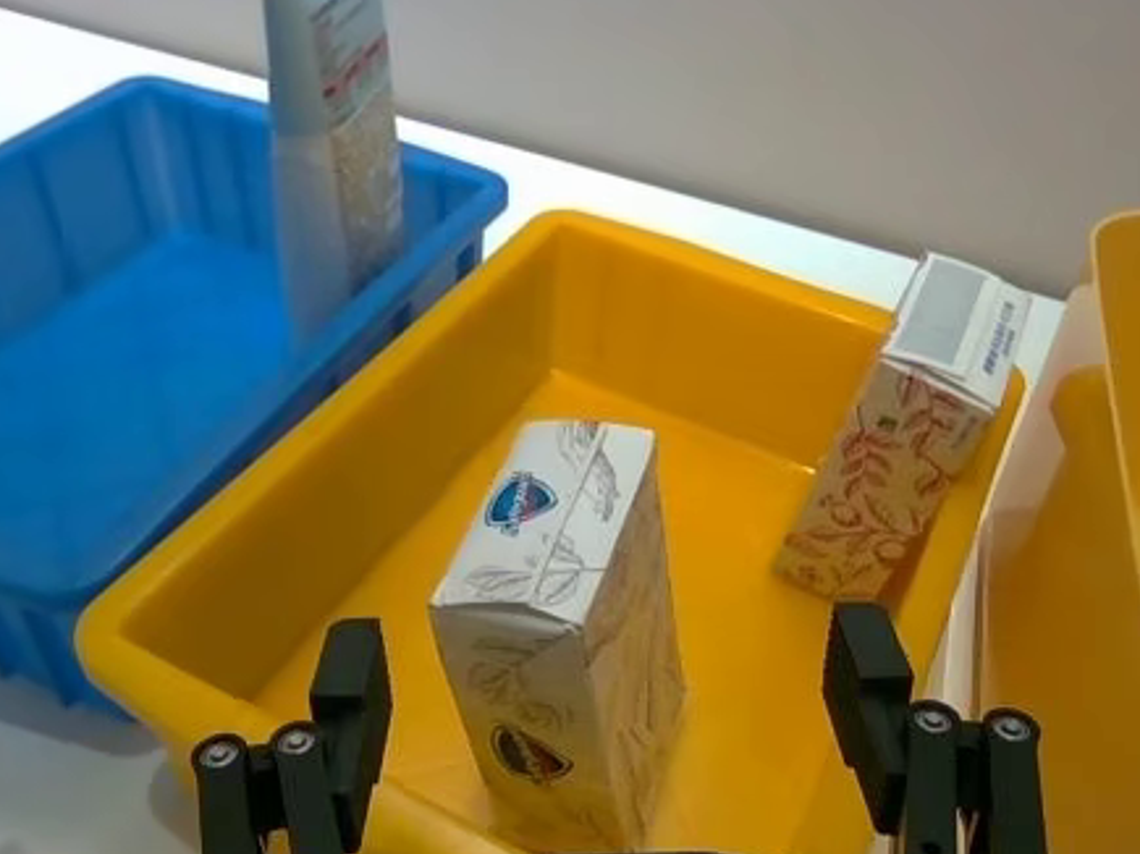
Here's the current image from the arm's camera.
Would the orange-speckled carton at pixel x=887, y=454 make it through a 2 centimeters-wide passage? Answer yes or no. no
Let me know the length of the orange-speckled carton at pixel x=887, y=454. 11.1 centimeters
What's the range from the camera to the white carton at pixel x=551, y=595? 20.5 centimeters
